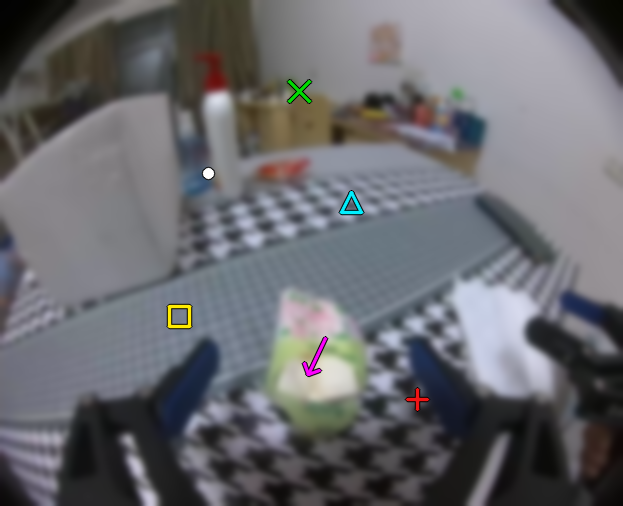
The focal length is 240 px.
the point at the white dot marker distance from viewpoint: 311 mm
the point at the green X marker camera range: 1964 mm
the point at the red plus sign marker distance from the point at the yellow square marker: 181 mm
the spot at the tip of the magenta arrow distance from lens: 116 mm
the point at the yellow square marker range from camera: 166 mm
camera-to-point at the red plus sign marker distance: 125 mm
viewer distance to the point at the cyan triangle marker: 293 mm
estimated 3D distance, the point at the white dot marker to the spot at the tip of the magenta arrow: 319 mm
